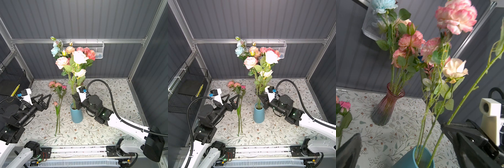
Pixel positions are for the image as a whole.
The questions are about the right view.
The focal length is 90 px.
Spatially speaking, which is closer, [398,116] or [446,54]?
[446,54]

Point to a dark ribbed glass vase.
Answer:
[388,106]

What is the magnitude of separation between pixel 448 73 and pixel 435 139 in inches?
22.15

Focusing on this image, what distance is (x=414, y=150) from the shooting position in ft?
0.85

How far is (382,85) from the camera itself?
69.6 cm

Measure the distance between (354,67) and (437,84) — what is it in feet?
1.68

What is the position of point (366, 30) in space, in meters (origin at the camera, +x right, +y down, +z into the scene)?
(-0.231, -0.214, 0.374)

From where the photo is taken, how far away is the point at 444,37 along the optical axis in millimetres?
207

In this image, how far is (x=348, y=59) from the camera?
470 millimetres

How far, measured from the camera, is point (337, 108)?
0.36 metres

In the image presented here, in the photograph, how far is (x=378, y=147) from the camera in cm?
40.3

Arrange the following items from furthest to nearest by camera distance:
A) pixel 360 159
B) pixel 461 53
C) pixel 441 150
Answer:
pixel 461 53
pixel 441 150
pixel 360 159

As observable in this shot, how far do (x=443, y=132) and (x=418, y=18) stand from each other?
1.857 feet

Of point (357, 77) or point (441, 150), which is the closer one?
point (357, 77)

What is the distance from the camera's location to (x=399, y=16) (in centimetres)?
29.2

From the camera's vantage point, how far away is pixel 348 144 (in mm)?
69

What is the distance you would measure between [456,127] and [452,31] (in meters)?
0.18

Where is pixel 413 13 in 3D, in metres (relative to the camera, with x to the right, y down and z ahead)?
(-0.040, -0.365, 0.517)
